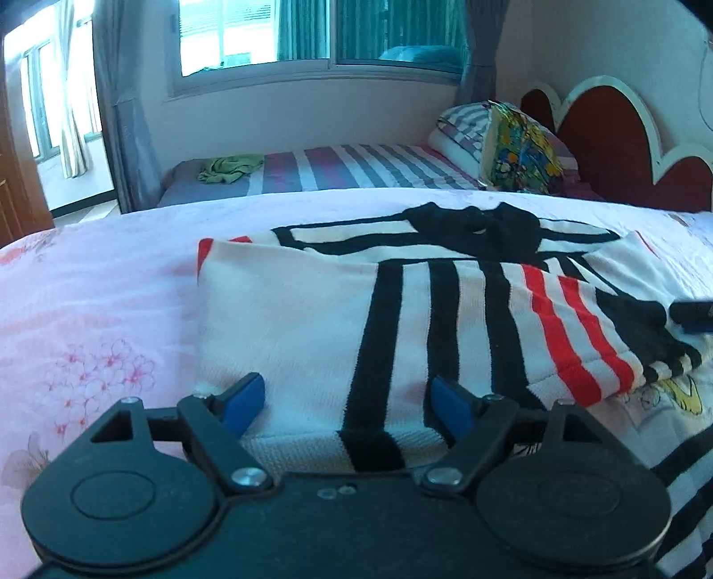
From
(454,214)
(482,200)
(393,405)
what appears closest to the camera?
(393,405)

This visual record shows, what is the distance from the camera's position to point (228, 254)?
0.209 metres

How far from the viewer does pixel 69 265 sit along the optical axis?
0.233 meters

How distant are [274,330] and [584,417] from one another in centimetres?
14.6

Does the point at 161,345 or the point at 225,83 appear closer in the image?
the point at 161,345

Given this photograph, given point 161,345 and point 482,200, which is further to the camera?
point 482,200

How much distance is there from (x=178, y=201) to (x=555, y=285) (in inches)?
46.82

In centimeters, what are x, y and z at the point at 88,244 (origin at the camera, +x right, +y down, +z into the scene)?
(-27.6, -5.8, 26.5)

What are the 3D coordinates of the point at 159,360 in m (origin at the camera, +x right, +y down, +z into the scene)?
(-0.107, 0.035, 0.162)

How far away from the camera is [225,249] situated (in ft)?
0.695

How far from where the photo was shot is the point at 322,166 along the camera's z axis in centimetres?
129.6

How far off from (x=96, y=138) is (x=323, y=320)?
11.002 ft

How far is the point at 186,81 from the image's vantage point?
1.215m

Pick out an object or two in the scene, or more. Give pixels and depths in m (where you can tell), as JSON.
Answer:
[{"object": "green cloth", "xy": [228, 166], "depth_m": 1.247}, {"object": "striped sheet", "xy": [357, 169], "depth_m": 1.260}, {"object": "pink flowered bed cover", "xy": [90, 312], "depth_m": 0.184}, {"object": "small white garment", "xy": [313, 320], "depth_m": 0.179}, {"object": "red scalloped headboard", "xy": [615, 147]}, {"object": "window", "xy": [313, 30]}]

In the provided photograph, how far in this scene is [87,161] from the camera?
7.093ft

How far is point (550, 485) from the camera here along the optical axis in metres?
0.051

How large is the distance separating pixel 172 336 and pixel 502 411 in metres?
0.178

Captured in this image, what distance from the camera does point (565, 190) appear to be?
109.0cm
